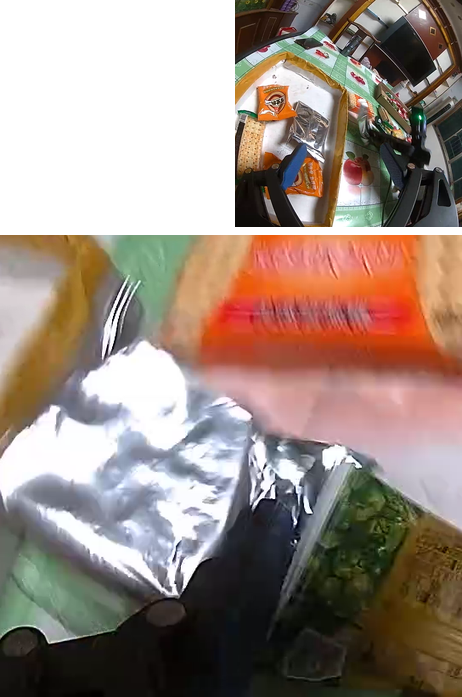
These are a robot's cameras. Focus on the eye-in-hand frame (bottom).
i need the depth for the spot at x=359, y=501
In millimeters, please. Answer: 107 mm
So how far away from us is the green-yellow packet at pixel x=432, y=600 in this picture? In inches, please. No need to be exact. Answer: 4 in
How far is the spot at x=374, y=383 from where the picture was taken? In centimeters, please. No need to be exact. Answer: 14 cm
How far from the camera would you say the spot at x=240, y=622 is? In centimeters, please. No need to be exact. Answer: 9 cm
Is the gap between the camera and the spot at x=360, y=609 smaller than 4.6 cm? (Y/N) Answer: N
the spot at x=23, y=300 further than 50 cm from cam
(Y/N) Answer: N
